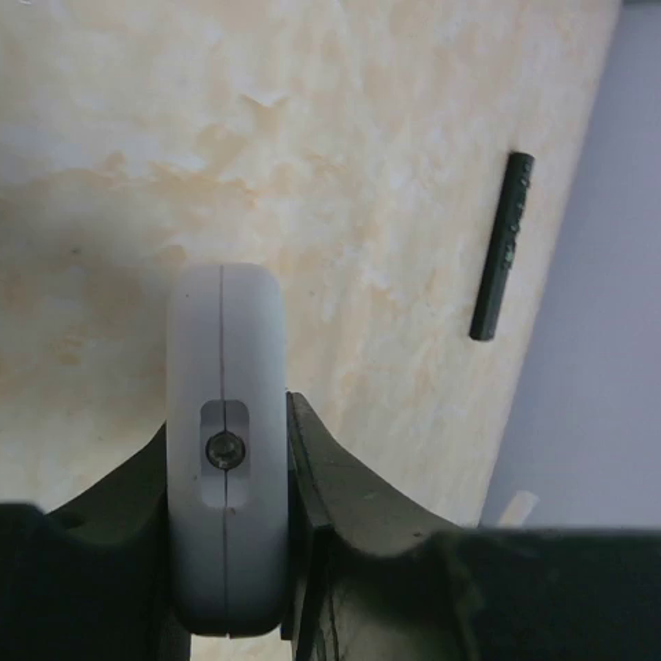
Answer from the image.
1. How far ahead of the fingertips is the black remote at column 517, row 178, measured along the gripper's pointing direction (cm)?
30.8 cm
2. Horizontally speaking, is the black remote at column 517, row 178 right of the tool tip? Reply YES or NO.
YES
